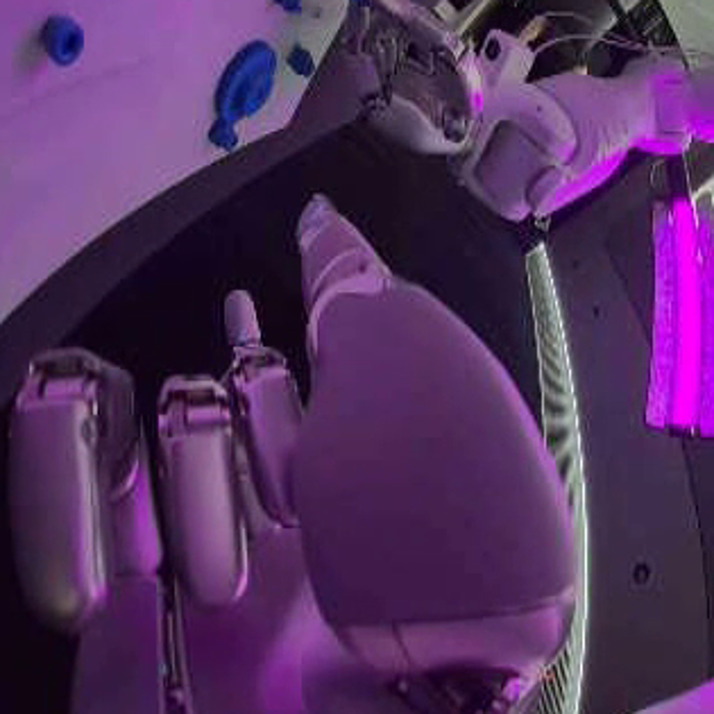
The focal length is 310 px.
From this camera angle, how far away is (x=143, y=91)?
0.119 metres

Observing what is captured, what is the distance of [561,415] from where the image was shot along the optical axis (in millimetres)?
1414

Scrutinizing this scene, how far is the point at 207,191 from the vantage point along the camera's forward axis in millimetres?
306

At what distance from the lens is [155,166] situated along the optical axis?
0.177 metres

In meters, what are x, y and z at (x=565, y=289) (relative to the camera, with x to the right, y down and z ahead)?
(1.414, -0.354, 1.794)

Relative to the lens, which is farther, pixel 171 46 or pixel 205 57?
pixel 205 57

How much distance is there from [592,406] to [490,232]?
115.2 centimetres

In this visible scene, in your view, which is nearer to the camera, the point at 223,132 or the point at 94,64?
the point at 94,64

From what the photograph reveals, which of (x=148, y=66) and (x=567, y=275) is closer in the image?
(x=148, y=66)

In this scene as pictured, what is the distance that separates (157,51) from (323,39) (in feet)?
0.714

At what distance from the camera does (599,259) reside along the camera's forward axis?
1.639 metres

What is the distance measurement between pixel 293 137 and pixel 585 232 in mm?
2317

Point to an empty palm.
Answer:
[250,663]

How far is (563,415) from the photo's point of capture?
1401mm

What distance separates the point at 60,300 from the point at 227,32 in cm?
20.1

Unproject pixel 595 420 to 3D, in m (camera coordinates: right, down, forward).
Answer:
(1.172, 0.253, 1.249)

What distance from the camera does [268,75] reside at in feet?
0.655

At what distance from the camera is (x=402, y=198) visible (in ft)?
4.542
